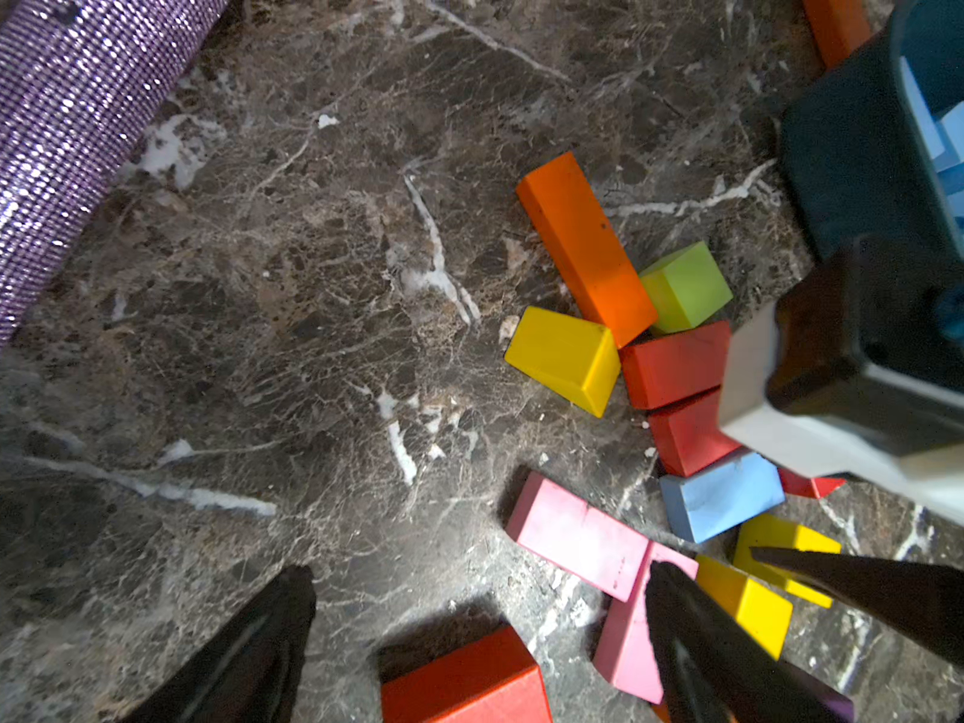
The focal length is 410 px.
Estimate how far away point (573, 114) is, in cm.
21.4
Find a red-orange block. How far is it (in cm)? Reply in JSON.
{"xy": [557, 197], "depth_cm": 19.1}
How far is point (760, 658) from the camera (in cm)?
6.5
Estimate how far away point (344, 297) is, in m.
0.174
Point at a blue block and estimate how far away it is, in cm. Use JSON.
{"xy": [710, 500], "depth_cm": 19.4}
